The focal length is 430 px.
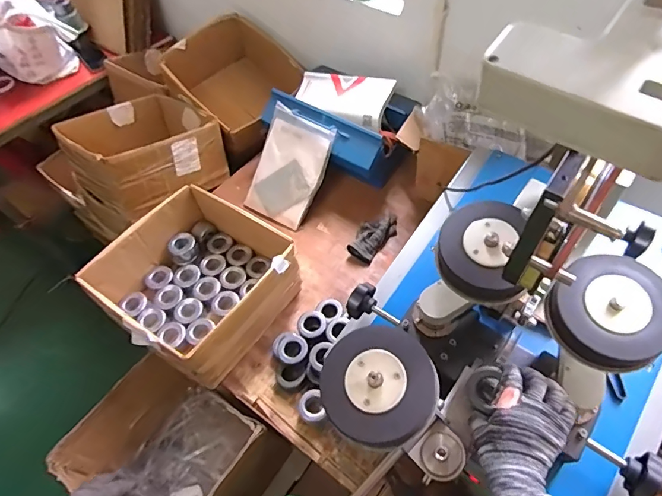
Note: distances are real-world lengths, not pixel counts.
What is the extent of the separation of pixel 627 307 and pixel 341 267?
2.194ft

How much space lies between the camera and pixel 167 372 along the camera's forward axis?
1004mm

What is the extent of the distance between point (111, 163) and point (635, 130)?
106.5 cm

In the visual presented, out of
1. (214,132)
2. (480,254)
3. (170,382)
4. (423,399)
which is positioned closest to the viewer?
(423,399)

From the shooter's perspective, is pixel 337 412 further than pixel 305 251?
No

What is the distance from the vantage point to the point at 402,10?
3.308 feet

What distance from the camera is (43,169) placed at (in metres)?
1.423

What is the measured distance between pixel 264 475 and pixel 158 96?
109.0 cm

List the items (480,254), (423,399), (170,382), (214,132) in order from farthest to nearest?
(214,132), (170,382), (480,254), (423,399)

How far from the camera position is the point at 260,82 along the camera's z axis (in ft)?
5.051

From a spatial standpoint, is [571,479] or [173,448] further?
[173,448]

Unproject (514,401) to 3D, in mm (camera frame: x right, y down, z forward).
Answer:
(206, 172, 470)

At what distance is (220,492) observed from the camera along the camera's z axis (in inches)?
32.23

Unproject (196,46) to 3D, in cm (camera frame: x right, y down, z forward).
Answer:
(-40.1, -60.7, 132.6)

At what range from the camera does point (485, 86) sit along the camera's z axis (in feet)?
0.798

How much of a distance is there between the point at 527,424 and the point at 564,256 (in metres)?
0.186

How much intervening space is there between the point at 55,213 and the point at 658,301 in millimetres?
1998

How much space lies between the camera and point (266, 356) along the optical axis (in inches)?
37.25

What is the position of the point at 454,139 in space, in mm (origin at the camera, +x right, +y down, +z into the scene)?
(291, -255, 993)

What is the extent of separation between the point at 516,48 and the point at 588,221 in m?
0.141

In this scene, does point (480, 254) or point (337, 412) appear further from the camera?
point (480, 254)

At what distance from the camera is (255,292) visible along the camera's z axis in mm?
846

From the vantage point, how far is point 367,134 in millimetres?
1046
